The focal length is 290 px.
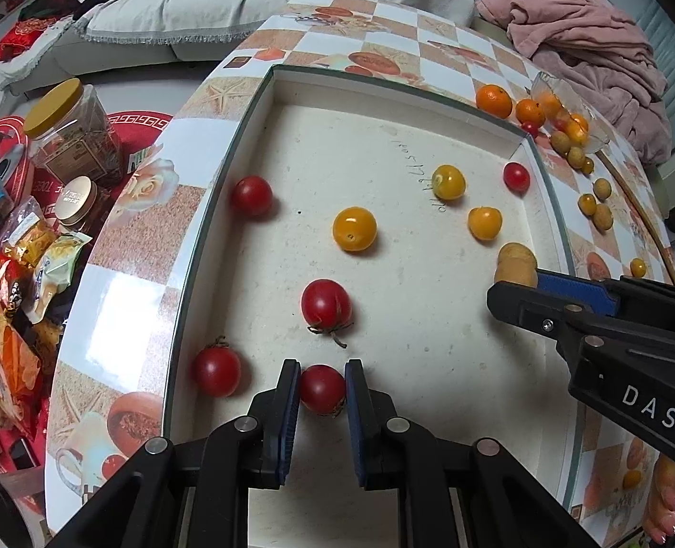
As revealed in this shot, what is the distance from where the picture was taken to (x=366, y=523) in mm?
105

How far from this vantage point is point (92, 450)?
96 millimetres

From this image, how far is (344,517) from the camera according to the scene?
106mm

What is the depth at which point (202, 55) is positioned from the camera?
78.8 centimetres

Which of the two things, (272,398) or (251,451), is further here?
(272,398)

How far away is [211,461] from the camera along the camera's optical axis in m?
0.058

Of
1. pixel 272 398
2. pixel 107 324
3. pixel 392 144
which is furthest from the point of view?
pixel 392 144

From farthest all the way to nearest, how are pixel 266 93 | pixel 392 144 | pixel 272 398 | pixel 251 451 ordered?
pixel 392 144 > pixel 266 93 > pixel 272 398 > pixel 251 451

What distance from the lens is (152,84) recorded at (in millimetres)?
952

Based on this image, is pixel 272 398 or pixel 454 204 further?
pixel 454 204

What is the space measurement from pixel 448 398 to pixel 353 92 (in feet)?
0.681

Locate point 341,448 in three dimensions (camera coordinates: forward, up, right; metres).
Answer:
(0.119, -0.080, 0.003)

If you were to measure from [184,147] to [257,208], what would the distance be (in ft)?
0.295

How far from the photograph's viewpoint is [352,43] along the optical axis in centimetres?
25.7

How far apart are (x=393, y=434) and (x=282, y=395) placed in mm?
39

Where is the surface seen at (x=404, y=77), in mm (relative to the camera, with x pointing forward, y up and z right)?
(242, 198, 69)

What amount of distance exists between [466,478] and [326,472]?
0.075m

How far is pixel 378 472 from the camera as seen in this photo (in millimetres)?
64

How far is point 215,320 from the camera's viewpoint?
5.15 inches

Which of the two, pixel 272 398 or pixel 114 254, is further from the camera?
pixel 114 254

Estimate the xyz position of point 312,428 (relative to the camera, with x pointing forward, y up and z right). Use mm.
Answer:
(121, -70, -11)

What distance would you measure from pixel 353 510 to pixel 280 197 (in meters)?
0.172

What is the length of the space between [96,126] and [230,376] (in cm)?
45.0
